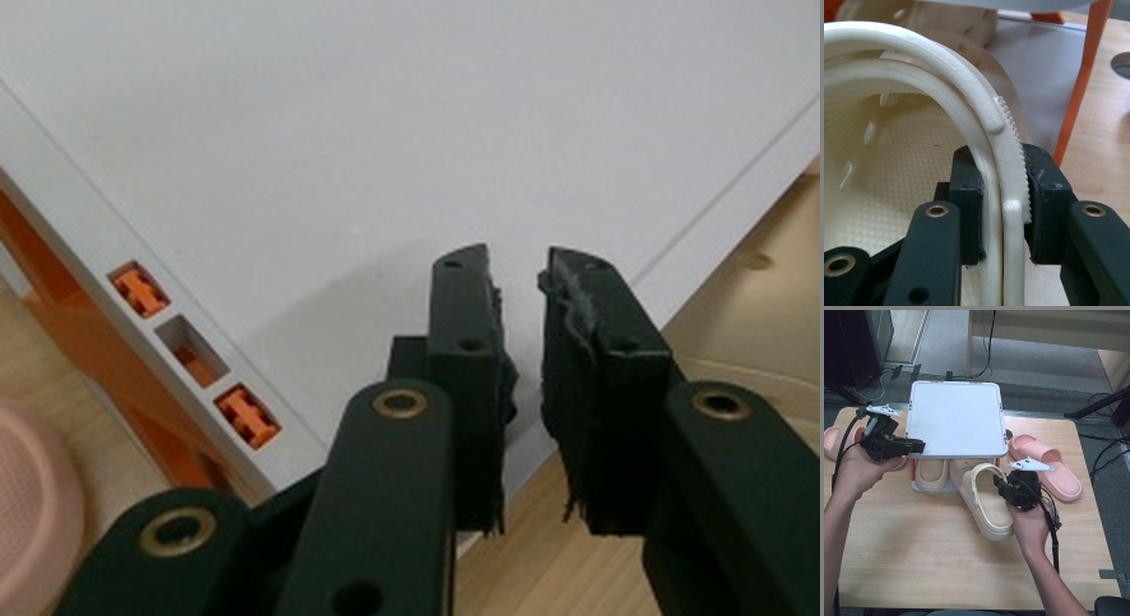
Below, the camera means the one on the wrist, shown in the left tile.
From the white top panel at (418, 130) to the surface at (259, 367) it is 5.7cm.
Along the camera's viewing axis, the white top panel at (418, 130) is 12.3cm out.
When the surface at (64, 548) and the surface at (259, 367) are compared by distance to the camera, the closer is the surface at (259, 367).
Comparing how far the surface at (94, 494) and the surface at (401, 94) are from the camera, the nearer is the surface at (401, 94).
The real-world distance between the surface at (94, 494) and the surface at (64, 548) is approximately 2.7cm.
The depth of the surface at (103, 510) exceeds that of the surface at (404, 49) by 10.9cm.
Straight-line distance, the surface at (631, 329) to the surface at (103, 510): 22.8cm.
